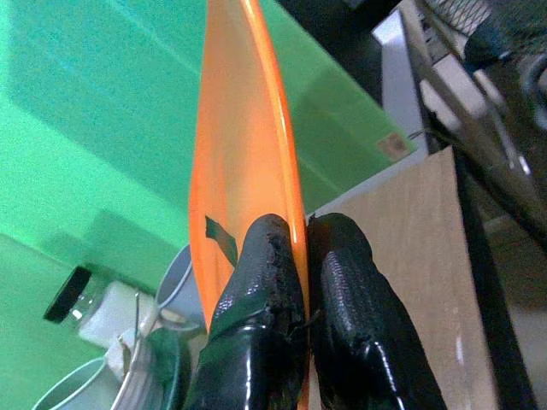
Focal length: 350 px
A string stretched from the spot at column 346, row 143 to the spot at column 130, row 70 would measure 20.3 cm.
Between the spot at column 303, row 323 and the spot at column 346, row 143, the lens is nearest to the spot at column 303, row 323.
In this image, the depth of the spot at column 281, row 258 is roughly 7.1 cm.
